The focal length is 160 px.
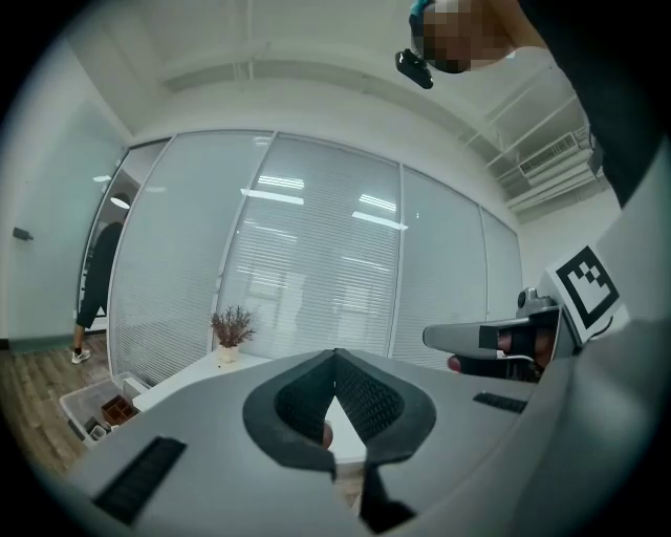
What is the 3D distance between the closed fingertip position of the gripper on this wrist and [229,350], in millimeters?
789

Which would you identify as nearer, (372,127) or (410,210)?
(410,210)

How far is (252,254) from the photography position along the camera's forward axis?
87.8 cm

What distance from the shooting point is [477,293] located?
1.14 meters

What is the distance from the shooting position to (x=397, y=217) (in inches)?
43.52

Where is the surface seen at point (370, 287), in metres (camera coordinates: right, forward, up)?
(0.217, 0.978, -0.119)

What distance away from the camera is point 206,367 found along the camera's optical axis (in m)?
0.50

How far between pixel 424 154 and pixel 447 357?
75.94 inches

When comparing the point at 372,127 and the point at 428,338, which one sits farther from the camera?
the point at 372,127

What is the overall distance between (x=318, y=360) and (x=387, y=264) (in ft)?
3.29

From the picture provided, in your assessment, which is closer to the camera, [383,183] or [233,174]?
[233,174]

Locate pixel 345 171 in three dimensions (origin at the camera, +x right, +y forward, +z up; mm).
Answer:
(72, 1099, 749)

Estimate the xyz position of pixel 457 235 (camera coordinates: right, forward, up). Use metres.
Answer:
(1.090, 1.201, 0.302)

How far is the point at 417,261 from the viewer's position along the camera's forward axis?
3.498 feet

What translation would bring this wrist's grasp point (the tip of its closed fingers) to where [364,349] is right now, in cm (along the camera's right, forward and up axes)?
(16.6, 79.6, -44.5)

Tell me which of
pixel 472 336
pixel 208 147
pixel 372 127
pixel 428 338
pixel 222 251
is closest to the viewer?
pixel 472 336

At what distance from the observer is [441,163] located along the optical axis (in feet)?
4.47

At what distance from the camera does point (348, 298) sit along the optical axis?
94.1cm

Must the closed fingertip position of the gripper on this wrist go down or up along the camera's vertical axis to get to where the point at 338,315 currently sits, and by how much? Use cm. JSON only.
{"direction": "down", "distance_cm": 22.0}

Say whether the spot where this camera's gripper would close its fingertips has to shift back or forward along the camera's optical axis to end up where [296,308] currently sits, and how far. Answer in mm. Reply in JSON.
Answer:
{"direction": "forward", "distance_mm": 766}

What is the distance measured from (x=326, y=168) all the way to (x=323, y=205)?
1.103 feet

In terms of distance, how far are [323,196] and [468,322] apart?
1536mm

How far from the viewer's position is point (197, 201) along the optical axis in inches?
33.20

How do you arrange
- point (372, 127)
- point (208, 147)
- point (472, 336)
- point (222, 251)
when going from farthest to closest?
point (372, 127), point (208, 147), point (222, 251), point (472, 336)

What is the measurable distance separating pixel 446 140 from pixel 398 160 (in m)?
1.24

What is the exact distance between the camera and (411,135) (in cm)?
136.4

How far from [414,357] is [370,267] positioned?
70.1 centimetres
